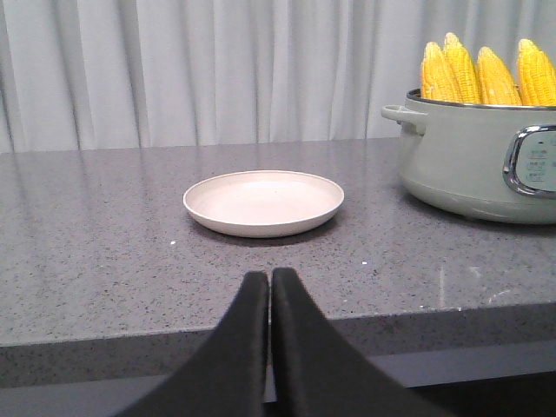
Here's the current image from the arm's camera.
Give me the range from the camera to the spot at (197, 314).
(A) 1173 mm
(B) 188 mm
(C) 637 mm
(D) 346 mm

D

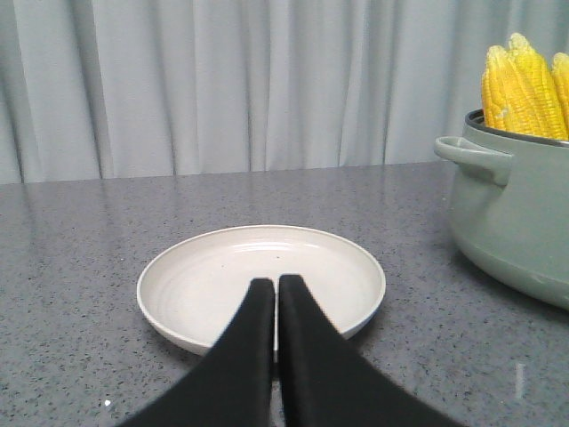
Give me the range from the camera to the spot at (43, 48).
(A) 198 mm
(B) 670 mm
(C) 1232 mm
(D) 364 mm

B

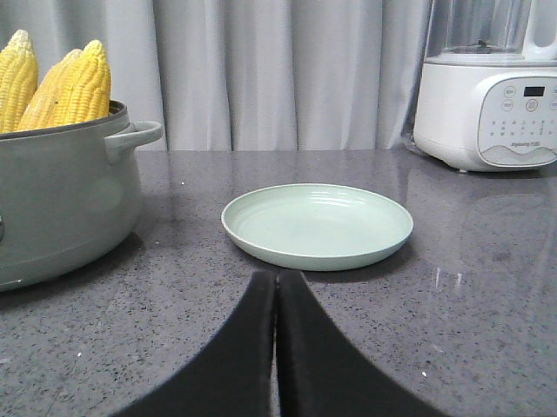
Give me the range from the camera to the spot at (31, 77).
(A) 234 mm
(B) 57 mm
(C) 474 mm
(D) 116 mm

C

